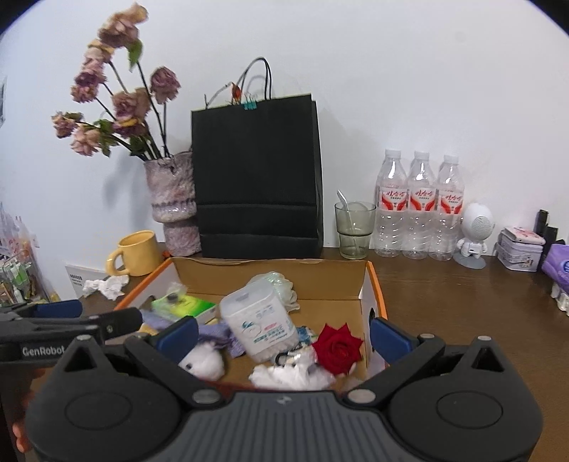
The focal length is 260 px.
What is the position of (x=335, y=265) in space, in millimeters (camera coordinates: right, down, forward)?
(74, 13, 386)

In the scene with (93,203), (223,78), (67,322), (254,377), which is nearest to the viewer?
(67,322)

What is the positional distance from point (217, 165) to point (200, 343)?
34.9 centimetres

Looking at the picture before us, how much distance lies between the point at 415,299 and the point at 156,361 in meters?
0.417

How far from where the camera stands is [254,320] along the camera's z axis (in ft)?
0.895

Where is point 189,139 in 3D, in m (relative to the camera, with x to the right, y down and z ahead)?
(-0.239, -0.293, 0.585)

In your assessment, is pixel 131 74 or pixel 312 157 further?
pixel 131 74

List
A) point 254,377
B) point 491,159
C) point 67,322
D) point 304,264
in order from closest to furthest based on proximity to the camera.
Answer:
point 67,322, point 254,377, point 304,264, point 491,159

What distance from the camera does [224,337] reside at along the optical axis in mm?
282

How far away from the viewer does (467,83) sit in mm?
367

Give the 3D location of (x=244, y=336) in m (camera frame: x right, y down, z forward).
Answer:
(-0.045, 0.088, 0.278)

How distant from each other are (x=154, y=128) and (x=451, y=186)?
0.677 m

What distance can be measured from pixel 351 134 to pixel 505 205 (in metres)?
0.404

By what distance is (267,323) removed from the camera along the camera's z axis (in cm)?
27.9

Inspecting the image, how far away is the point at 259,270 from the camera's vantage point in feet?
1.350

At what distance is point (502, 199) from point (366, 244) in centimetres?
36.3

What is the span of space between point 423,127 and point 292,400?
57.1 centimetres

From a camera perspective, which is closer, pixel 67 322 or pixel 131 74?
pixel 67 322

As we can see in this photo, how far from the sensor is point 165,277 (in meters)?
0.407

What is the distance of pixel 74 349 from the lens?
6.3cm

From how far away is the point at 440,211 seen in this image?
466 mm

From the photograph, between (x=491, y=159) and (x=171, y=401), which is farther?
(x=491, y=159)

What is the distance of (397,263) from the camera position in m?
0.514
